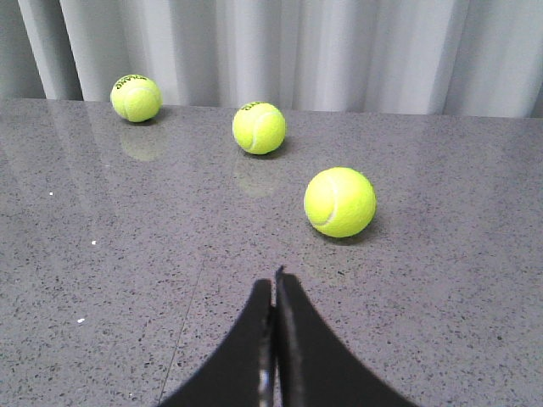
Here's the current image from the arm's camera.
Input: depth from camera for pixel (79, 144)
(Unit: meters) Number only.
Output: 0.563
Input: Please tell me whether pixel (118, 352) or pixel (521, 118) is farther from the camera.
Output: pixel (521, 118)
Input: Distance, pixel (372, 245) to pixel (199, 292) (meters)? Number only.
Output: 0.167
